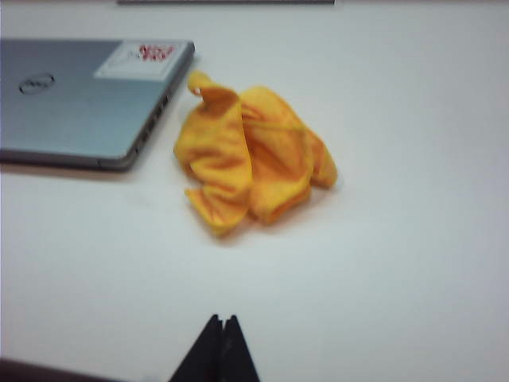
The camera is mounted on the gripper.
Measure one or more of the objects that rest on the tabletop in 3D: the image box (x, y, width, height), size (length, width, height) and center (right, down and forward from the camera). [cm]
yellow cloth: [174, 71, 163, 165], [16.7, 11.4, 5.1], [-1.7, -4.6, 33.1] cm

